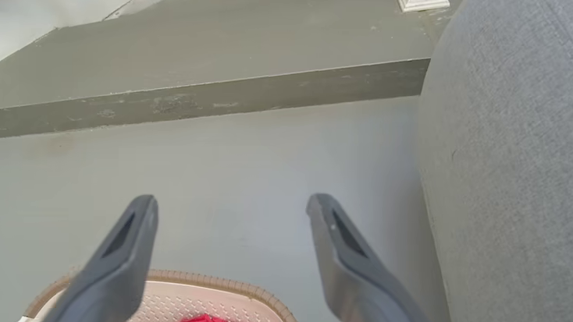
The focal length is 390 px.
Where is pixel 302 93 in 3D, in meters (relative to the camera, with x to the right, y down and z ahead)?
(0.025, -0.109, 0.641)

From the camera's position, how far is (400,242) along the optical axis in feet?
1.644

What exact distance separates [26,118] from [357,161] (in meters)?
0.604

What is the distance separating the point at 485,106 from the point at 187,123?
19.19 inches

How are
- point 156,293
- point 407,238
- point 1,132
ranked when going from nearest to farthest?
point 156,293, point 407,238, point 1,132

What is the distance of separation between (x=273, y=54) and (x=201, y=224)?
0.302 metres

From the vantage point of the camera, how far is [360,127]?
0.621 m

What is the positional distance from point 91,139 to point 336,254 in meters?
0.686

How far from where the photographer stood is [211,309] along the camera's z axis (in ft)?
1.244

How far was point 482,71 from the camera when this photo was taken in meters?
0.296

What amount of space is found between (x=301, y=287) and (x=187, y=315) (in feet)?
0.479

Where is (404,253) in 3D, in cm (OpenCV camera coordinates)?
(14.2, 11.4, 49.2)

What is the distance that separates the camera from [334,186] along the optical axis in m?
0.557

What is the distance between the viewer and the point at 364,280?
0.267ft

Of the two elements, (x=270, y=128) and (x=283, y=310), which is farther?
(x=270, y=128)

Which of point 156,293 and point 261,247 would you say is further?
point 261,247

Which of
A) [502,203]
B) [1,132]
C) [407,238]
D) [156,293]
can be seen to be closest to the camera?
[502,203]

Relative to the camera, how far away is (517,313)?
0.764 feet

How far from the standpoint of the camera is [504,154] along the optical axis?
25.9cm

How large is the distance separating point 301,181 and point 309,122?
0.379 feet

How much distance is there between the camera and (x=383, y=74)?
61.5 centimetres

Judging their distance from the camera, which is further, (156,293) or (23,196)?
(23,196)

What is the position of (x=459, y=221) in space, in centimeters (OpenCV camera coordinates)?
(13.0, 4.6, 31.4)
